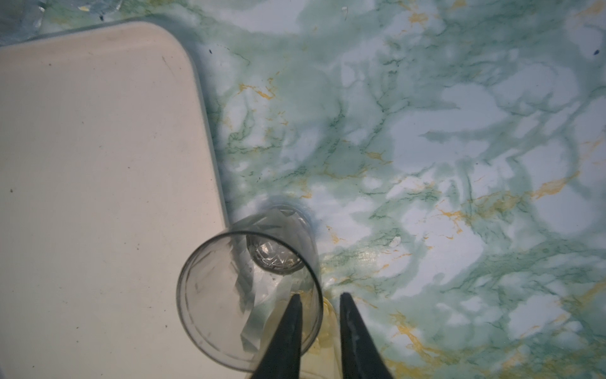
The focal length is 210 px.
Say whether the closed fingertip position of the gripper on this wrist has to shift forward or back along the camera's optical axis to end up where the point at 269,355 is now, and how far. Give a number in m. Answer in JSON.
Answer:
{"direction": "back", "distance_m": 0.034}

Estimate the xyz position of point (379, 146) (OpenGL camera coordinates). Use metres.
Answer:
(0.047, 0.027, -0.166)

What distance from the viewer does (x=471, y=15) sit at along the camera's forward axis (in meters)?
0.15

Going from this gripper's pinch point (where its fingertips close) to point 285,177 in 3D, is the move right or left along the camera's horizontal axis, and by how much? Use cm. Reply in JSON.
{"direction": "left", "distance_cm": 2.7}

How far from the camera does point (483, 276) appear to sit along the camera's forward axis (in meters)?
0.18

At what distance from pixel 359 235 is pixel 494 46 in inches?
6.44

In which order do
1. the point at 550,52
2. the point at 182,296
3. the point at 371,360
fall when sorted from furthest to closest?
the point at 550,52 → the point at 182,296 → the point at 371,360

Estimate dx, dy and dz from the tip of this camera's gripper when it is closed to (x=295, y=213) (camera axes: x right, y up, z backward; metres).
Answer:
(-0.019, 0.028, -0.082)

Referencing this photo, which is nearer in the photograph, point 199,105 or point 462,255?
point 199,105

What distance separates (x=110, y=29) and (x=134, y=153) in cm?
8.0

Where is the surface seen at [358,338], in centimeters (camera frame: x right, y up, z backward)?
(1.2, -4.6, -6.7)

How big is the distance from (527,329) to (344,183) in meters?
0.21

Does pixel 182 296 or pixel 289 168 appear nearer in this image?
pixel 182 296

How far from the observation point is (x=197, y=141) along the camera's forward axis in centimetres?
16.6

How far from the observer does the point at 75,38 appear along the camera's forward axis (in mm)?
149

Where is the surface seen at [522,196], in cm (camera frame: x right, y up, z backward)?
(16.1, -1.0, -17.0)

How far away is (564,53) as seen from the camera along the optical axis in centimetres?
15.2

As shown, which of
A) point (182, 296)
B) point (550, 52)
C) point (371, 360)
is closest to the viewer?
point (371, 360)

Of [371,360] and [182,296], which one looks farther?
[182,296]

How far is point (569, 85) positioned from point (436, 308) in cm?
19.2

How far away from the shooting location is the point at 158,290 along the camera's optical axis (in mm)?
189

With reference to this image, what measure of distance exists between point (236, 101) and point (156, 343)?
222mm

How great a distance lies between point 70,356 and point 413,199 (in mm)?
347

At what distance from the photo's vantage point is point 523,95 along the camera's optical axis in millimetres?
157

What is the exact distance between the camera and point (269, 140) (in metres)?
0.17

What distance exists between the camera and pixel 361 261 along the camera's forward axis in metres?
0.18

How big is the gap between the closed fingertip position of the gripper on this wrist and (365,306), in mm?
116
